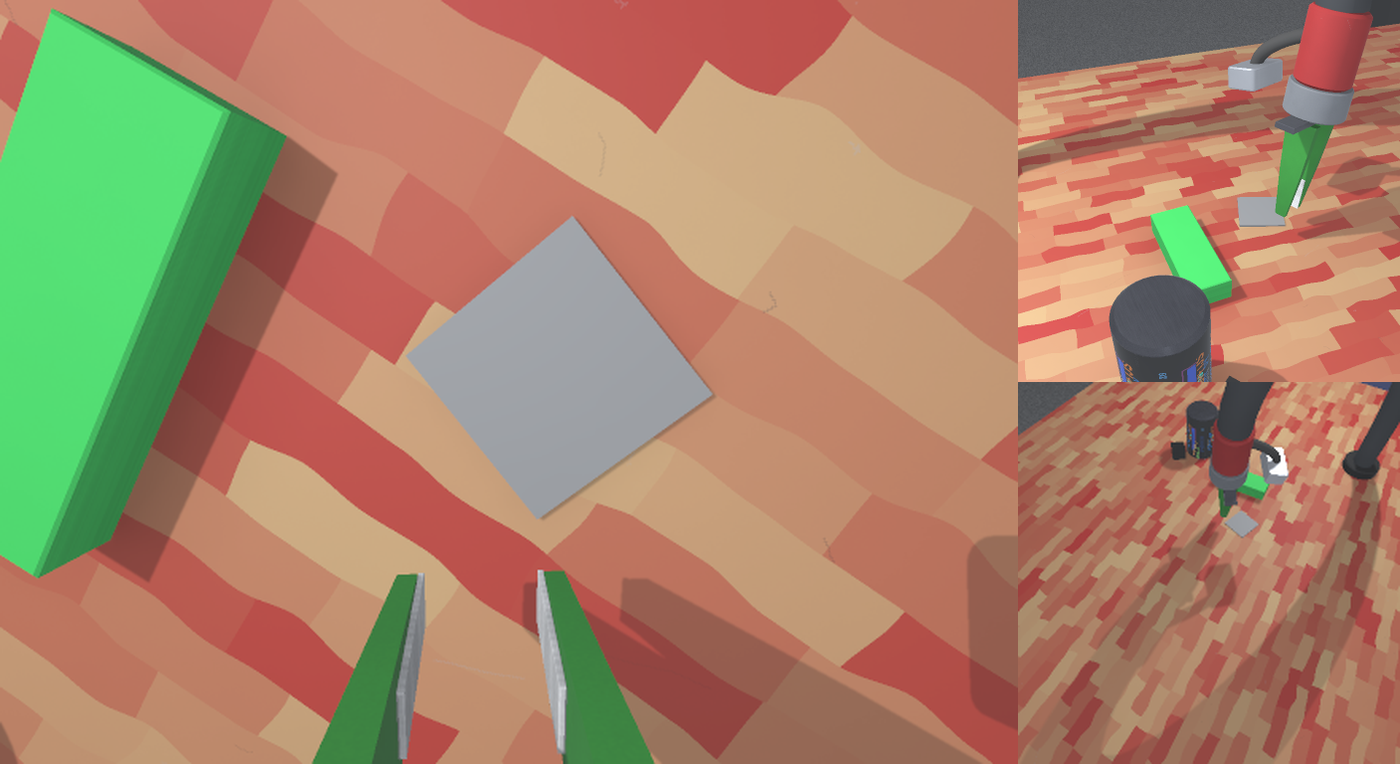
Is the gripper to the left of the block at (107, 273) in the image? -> Nope.
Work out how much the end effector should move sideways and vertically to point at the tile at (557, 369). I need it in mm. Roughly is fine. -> Right by 19 mm, up by 43 mm.
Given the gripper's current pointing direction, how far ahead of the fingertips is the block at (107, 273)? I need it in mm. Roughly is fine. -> About 27 mm.
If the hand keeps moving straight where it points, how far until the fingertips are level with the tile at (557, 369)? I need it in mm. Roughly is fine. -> About 30 mm.
